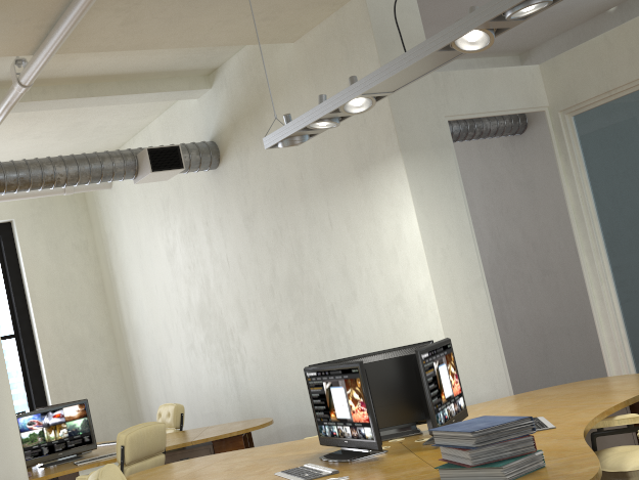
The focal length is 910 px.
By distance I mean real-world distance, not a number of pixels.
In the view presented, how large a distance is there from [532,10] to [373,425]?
2.32 meters

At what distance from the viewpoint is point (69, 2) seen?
6344 mm

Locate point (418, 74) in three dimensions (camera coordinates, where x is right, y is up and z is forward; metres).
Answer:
(0.58, 0.99, 5.73)

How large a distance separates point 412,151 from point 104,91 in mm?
3400

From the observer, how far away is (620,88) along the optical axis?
26.7 ft

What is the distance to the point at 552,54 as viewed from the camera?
12258mm

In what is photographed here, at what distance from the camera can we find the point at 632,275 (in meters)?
8.32

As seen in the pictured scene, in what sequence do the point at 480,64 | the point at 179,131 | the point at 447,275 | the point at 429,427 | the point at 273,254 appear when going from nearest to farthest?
the point at 429,427, the point at 447,275, the point at 273,254, the point at 179,131, the point at 480,64

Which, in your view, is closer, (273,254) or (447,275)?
(447,275)

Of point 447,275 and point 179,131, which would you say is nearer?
point 447,275

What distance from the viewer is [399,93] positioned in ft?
25.4

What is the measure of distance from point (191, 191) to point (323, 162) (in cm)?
261

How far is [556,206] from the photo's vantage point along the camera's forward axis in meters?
12.5

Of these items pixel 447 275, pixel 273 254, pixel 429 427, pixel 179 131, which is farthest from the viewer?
pixel 179 131

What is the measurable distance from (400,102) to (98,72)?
309 centimetres

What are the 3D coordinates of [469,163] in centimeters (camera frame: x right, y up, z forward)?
(209, 108, 1360)

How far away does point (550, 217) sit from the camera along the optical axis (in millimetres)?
12578

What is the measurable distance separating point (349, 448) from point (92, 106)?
5.42 metres

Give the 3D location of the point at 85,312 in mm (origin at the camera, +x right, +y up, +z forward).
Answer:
(-3427, -1058, 12974)

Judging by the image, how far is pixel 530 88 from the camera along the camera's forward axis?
28.2 ft

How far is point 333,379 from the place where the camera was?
544 centimetres

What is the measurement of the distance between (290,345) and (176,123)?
315cm
